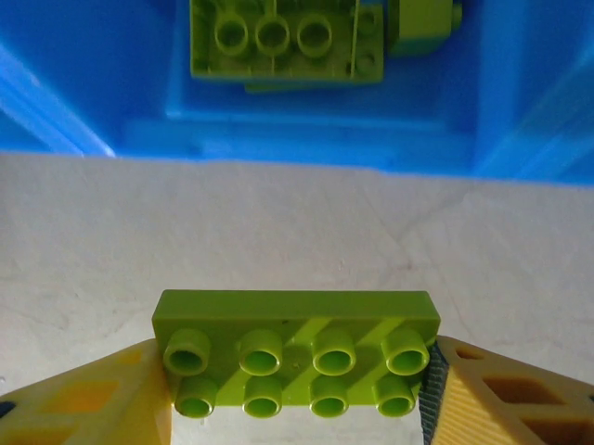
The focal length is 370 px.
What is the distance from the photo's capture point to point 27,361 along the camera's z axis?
0.232 metres

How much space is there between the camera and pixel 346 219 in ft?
0.623

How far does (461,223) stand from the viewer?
0.604 ft

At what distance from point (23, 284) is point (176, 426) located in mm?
130

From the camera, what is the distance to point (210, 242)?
0.201m

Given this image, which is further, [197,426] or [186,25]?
[197,426]

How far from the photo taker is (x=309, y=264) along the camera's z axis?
0.198 m

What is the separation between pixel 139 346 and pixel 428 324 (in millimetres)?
67

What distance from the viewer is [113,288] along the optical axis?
0.214 m

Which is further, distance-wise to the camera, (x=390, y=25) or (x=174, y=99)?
(x=174, y=99)

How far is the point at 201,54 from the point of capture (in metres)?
0.141

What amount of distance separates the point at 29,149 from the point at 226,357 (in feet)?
0.391

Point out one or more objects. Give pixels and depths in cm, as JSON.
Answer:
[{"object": "lime-green plate", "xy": [295, 324], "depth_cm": 8.1}]

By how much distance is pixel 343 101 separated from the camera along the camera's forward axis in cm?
17.2

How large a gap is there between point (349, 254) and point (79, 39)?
0.480 ft

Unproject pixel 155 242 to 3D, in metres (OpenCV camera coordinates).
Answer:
(-0.077, 0.010, 0.205)

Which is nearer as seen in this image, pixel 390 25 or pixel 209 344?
pixel 209 344

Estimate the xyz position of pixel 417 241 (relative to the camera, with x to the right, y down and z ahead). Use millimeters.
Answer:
(64, 9, 189)
